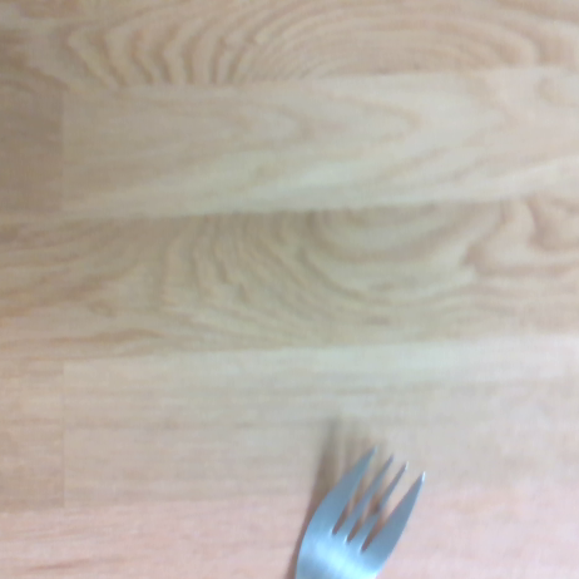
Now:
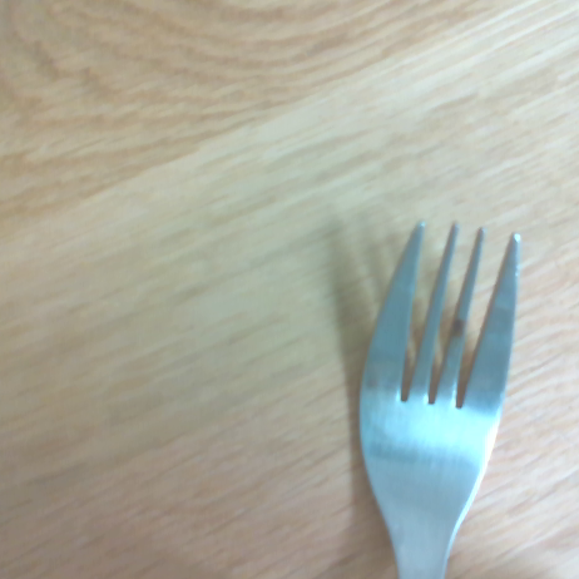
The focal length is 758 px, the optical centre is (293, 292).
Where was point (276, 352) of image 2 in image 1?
[275, 477]
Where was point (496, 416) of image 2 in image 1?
[379, 567]
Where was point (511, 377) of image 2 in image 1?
[398, 548]
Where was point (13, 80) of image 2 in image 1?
[202, 275]
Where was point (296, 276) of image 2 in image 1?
[304, 440]
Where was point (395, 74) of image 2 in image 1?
[405, 351]
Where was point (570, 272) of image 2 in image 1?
[457, 505]
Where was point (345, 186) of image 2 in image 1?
[351, 401]
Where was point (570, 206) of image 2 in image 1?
[473, 467]
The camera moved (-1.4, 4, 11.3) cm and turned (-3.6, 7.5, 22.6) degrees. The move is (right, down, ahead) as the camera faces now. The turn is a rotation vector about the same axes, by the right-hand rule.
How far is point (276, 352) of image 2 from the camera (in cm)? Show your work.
In image 1: (275, 477)
Lens distortion: small
With the camera's turn undone = (275, 477) rotated by (3.6, -7.5, -22.6) degrees = (241, 441)
Parallax in y = 441 - 352 = 89 px
Pixels from centre = 441 - 292 = 149 px
Depth = (focal length × move down - pixels from centre × move ahead) / parallax = (758 × 4 - 149 × 11.3) / 89 = (3032 - 1683.7) / 89 = 1348.3 / 89 = 15.1 cm
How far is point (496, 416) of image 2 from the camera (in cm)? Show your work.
In image 1: (379, 567)
Lens distortion: small
With the camera's turn undone = (379, 567) rotated by (3.6, -7.5, -22.6) degrees = (368, 479)
Parallax in x = 368 - 496 = -128 px
Pixels from centre = 368 - 293 = 75 px
Depth = (focal length × move right - pixels from centre × move ahead) / parallax = (758 × (-1.4) - 75 × 11.3) / (-128) = (-1061.2 - 847.5) / (-128) = -1908.7 / (-128) = 14.9 cm
